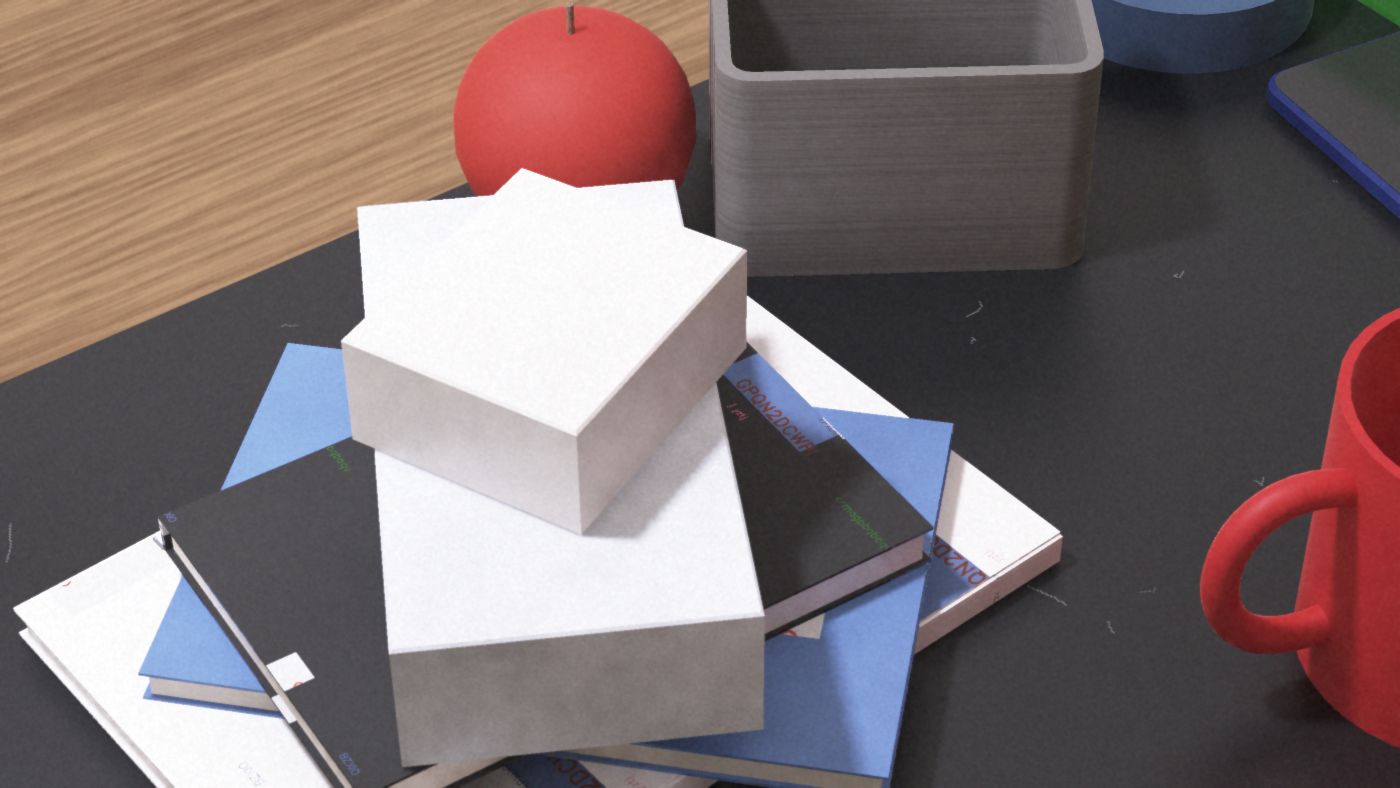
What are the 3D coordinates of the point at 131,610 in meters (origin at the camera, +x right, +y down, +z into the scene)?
(-0.153, 0.058, 0.767)

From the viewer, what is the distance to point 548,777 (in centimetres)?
72.3

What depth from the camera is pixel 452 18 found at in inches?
102.19

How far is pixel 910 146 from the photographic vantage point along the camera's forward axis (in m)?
0.857

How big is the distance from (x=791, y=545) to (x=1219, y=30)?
30.1cm

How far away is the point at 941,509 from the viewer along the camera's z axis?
2.606 feet

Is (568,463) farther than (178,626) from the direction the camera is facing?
No

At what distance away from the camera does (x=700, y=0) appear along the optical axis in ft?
8.578

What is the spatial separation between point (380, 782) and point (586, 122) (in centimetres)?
24.2

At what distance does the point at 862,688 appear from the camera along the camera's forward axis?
2.398 ft

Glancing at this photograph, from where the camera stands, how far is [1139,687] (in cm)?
75.9

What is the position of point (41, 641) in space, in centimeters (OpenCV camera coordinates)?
(-17.7, 6.7, 76.8)

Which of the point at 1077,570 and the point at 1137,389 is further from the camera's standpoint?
the point at 1137,389

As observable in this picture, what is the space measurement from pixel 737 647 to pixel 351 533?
12.8 centimetres

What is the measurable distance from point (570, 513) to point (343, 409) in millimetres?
142

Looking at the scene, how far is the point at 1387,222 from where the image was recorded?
0.907 metres

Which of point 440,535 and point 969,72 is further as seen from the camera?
point 969,72
